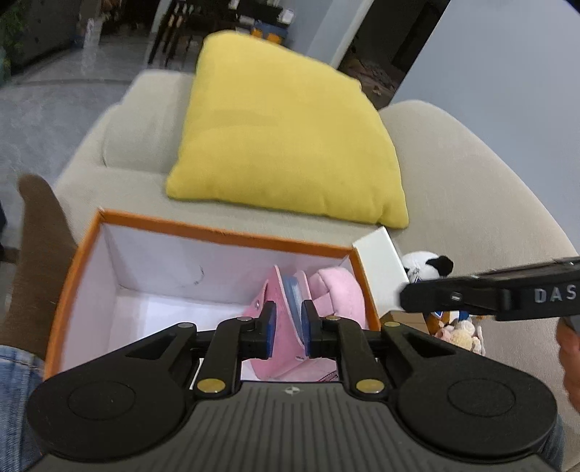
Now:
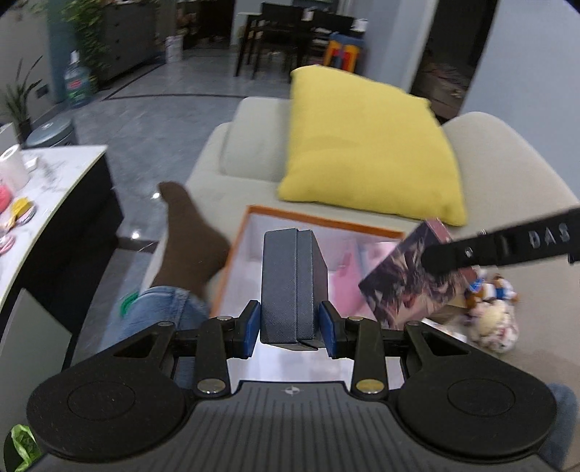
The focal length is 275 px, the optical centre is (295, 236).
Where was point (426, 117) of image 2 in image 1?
[359, 97]
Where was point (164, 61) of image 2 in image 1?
[80, 46]
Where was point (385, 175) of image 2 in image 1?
[312, 165]
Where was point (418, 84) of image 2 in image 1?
hidden
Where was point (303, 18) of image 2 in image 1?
[229, 6]
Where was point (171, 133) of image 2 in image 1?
[71, 122]
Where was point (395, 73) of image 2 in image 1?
hidden
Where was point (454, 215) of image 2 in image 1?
[395, 215]
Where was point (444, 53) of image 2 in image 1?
[368, 50]
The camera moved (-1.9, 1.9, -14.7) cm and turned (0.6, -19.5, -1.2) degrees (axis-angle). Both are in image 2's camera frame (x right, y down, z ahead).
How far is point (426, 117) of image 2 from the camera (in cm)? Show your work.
Match in image 1: (359, 97)
Lens distortion: too large to triangulate
Estimated depth ≈ 58.7 cm
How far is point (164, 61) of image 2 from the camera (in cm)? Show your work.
Match in image 1: (80, 46)
Lens distortion: too large to triangulate
Estimated depth ≈ 294.1 cm
